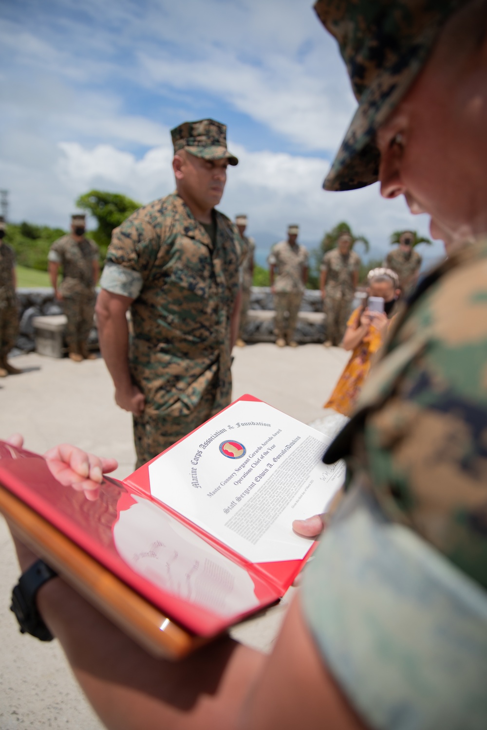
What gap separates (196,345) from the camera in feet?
7.23

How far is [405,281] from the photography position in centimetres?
894

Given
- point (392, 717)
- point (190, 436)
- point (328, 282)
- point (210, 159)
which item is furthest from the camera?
point (328, 282)

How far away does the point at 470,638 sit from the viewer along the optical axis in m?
0.33

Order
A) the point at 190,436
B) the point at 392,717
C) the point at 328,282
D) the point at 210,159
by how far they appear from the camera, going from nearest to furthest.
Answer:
1. the point at 392,717
2. the point at 190,436
3. the point at 210,159
4. the point at 328,282

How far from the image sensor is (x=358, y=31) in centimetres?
55

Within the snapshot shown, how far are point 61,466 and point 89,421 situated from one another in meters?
3.81

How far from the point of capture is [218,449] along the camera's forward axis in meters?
1.05

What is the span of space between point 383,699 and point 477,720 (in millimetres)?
67

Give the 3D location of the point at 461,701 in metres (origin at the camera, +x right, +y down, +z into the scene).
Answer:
(0.16, 0.25, 0.32)

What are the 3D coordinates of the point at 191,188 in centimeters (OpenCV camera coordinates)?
(-26, -87, 219)

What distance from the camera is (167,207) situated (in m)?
2.11

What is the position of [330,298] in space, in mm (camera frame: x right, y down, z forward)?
(1705, -1304, 8680)

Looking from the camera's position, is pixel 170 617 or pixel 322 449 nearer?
pixel 170 617

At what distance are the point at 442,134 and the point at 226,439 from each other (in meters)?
0.77

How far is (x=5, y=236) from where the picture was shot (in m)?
5.69

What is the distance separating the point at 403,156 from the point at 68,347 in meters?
6.84

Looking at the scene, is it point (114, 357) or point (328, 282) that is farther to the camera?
point (328, 282)

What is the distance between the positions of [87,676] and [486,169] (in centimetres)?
75

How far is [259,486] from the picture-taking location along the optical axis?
3.18 ft

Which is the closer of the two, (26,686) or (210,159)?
(26,686)

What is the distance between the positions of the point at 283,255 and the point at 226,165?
20.7 feet

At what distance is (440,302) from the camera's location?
0.38m
